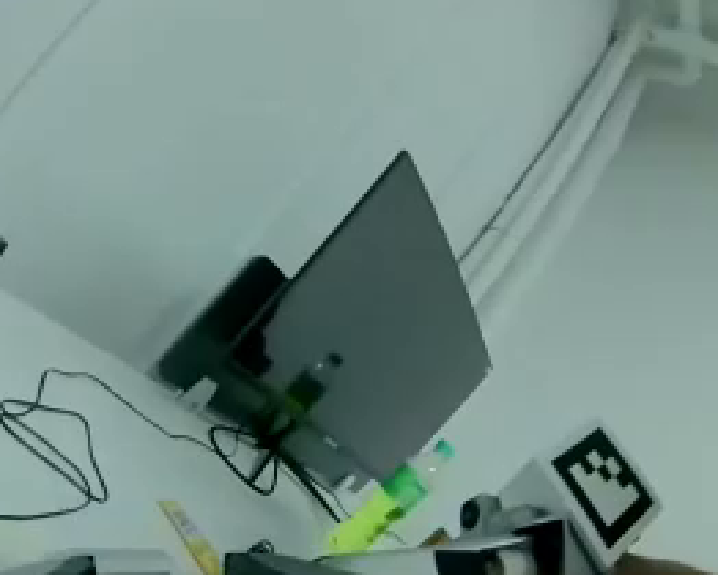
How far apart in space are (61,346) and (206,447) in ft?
0.793

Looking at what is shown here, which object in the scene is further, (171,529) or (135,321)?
(135,321)

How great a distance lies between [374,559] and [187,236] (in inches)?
22.39

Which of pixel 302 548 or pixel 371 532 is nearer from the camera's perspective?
pixel 302 548

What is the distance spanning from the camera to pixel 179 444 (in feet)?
1.433

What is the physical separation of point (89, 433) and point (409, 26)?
34.92 inches

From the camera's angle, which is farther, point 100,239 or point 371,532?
point 371,532

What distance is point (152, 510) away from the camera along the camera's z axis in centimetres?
26.7

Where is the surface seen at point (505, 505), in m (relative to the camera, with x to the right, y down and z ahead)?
(0.097, 0.125, 0.247)

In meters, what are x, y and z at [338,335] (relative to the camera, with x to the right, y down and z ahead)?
(-0.027, 0.067, 0.604)

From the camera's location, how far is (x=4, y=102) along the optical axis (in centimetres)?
36.0

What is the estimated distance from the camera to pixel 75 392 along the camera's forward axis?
31.9 centimetres

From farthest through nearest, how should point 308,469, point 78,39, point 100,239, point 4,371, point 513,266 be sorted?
point 513,266, point 308,469, point 100,239, point 78,39, point 4,371

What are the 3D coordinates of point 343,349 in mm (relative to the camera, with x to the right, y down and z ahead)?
(-20, 89, 625)

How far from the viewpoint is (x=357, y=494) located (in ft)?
3.560

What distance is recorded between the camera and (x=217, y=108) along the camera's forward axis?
1.928 ft

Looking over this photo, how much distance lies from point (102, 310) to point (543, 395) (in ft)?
3.822

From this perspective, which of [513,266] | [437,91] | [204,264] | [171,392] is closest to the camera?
[171,392]

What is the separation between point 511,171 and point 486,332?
459 millimetres

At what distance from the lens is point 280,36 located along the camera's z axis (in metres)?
0.624

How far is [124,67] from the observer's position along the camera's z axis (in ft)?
1.532

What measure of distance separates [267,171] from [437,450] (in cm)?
52.4

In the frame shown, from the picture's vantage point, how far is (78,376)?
0.350 meters
